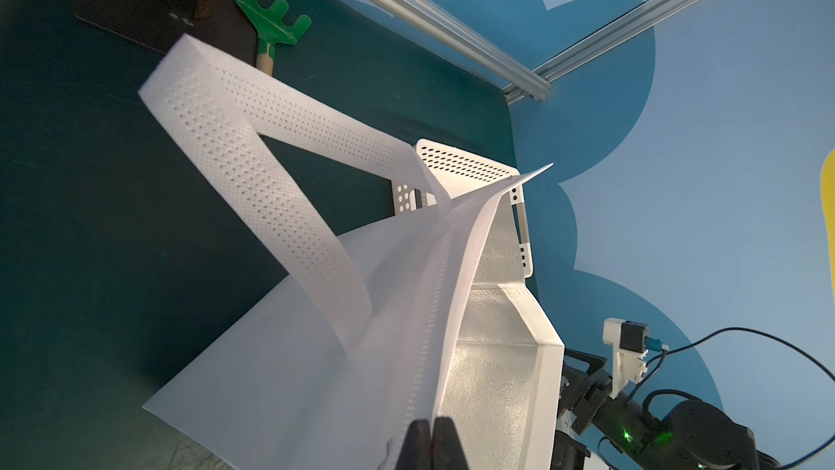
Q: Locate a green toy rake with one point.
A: <273, 20>
